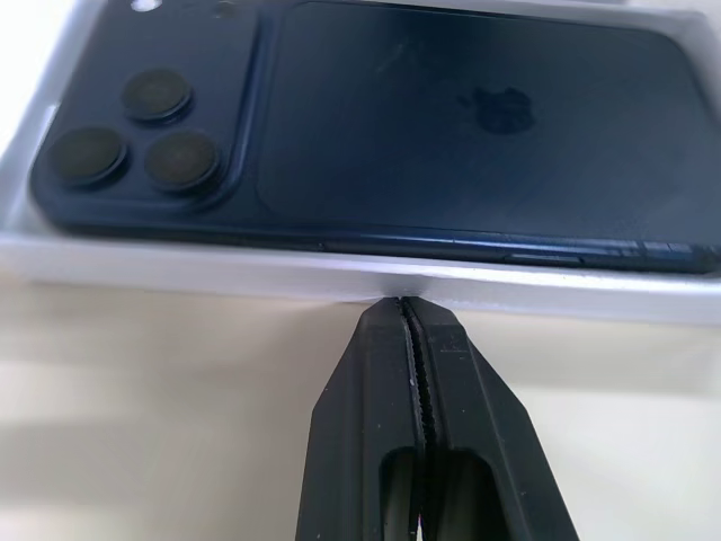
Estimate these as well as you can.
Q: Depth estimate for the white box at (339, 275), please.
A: 9.1 cm
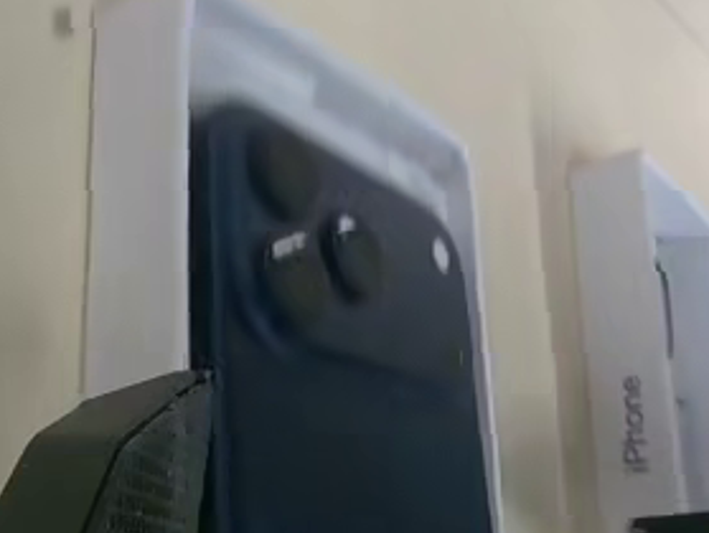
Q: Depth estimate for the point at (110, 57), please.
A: 16.4 cm
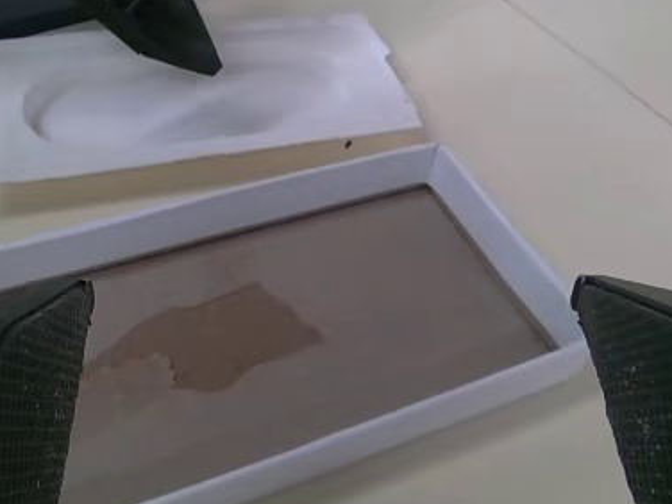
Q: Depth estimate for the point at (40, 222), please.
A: 23.1 cm
